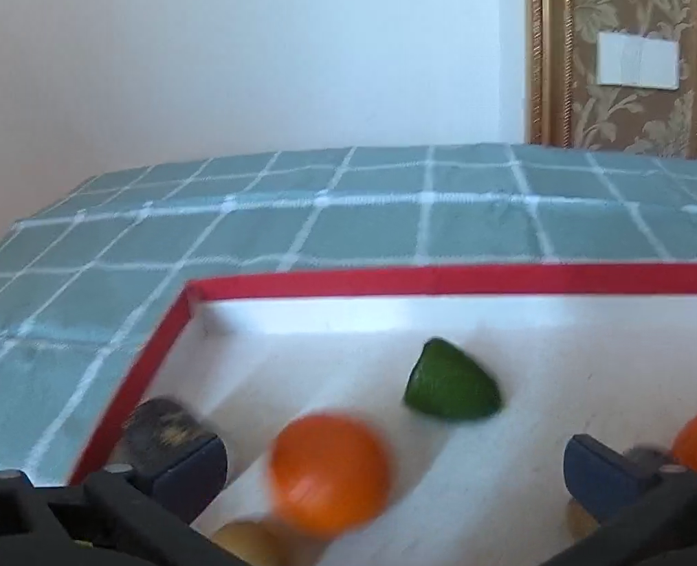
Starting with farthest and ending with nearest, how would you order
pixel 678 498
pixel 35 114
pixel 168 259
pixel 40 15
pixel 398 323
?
pixel 35 114
pixel 40 15
pixel 168 259
pixel 398 323
pixel 678 498

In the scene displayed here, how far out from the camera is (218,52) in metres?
0.707

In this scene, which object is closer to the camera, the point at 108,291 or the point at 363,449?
the point at 363,449

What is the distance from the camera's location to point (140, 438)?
0.173 meters

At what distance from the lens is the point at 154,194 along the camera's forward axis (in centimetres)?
51.8

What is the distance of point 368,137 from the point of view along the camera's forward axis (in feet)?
2.609

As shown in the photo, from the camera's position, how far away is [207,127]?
75.9cm

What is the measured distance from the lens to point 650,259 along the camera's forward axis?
12.19 inches

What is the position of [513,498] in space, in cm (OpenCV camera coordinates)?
(5.9, 7.8, 16.7)

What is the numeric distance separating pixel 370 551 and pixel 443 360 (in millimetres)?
83

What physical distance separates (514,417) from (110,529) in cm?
16.7

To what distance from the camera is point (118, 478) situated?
0.293 ft

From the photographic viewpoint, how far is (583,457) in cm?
11.4

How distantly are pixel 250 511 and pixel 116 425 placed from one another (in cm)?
6.5

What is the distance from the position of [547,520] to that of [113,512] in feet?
0.470

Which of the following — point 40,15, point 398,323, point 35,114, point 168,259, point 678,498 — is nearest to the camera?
point 678,498

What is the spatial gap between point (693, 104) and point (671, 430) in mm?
820

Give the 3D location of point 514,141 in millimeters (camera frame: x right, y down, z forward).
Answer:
(259, -228, 762)

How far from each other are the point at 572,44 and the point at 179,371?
0.721m

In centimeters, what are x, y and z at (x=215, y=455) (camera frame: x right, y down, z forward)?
(-3.5, 4.4, 12.6)

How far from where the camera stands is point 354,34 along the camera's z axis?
71.7 centimetres

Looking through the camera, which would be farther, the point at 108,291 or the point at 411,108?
the point at 411,108

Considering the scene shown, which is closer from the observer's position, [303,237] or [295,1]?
[303,237]
